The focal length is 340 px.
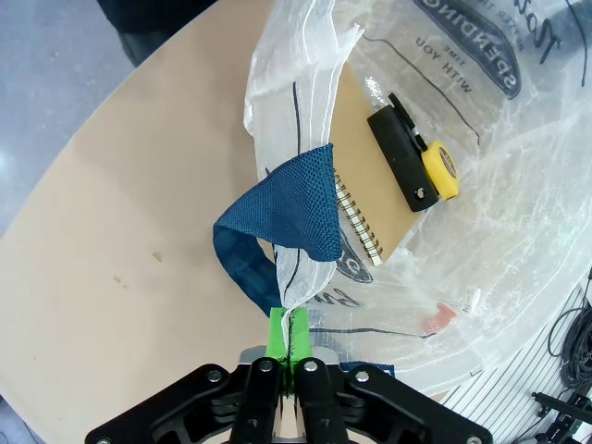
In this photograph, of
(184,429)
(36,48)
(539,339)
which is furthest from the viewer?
(36,48)

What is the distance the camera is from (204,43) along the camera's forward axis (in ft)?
1.189

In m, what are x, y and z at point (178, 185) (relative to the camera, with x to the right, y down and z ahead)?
(-0.132, -0.046, 0.360)

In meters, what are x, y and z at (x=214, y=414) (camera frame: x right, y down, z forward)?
(-0.025, 0.058, 0.091)

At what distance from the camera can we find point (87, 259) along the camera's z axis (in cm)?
34.7

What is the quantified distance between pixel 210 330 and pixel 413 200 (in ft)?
0.898

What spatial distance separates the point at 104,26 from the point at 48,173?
1.339 meters

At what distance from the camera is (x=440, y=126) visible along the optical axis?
366mm

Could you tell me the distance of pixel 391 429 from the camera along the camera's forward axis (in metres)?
0.084

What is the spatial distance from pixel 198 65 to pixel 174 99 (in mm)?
52

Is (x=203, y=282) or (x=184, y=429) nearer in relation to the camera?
(x=184, y=429)

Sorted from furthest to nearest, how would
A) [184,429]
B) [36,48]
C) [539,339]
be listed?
[36,48]
[539,339]
[184,429]

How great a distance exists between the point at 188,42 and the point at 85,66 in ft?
4.111

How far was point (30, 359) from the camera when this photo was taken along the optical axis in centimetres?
33.2

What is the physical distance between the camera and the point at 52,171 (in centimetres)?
34.1

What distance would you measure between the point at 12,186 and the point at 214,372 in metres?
1.656

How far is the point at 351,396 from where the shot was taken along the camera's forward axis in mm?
92

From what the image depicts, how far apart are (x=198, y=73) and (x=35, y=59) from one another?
1551 mm

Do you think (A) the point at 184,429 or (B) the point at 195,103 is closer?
(A) the point at 184,429

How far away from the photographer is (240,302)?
367 mm

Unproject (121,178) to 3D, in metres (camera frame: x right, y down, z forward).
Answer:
(-0.203, -0.056, 0.352)

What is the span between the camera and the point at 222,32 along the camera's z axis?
0.365 meters

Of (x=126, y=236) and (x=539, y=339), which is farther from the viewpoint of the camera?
(x=539, y=339)
